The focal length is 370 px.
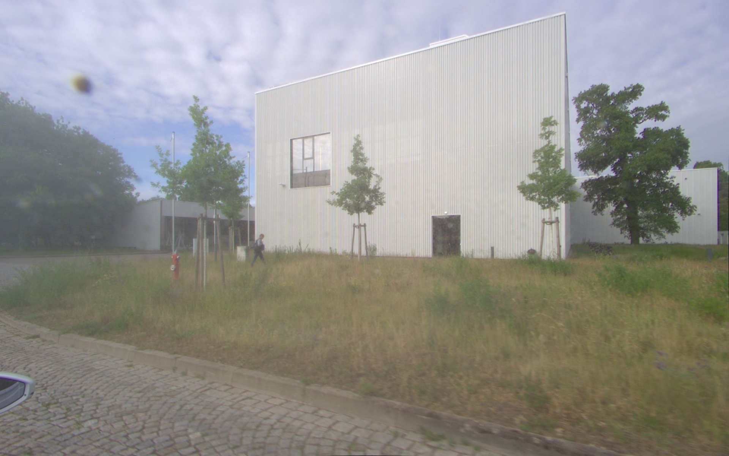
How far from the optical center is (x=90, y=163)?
3827 cm

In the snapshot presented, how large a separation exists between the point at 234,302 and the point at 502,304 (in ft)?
16.7

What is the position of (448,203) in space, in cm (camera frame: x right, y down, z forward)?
(572, -209, 2560)

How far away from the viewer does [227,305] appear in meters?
7.64

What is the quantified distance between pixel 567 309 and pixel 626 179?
56.7 meters

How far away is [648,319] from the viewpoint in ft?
18.8

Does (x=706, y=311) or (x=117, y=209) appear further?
(x=117, y=209)

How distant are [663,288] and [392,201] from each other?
20.7m

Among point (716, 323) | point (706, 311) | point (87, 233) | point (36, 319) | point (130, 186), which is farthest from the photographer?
point (130, 186)

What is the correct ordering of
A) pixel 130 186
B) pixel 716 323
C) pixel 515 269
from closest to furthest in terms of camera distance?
pixel 716 323 → pixel 515 269 → pixel 130 186

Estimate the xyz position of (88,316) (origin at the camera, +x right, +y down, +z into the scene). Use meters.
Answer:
(-5.30, 1.50, 7.15)

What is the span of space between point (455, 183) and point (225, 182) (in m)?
18.3

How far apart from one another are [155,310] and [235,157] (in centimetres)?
502

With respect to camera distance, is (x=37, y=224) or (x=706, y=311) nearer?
(x=706, y=311)

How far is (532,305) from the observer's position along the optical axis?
20.5 ft

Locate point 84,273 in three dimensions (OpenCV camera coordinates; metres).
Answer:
(-9.86, 1.29, 13.11)

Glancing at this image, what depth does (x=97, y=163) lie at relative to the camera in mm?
37932

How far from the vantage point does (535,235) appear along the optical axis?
22.9m

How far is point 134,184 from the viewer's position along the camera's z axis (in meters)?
50.4

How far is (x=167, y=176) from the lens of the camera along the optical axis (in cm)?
976

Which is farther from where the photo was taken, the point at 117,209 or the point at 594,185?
the point at 594,185

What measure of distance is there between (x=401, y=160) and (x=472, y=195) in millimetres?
5851

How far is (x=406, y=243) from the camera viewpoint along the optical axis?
88.9 feet
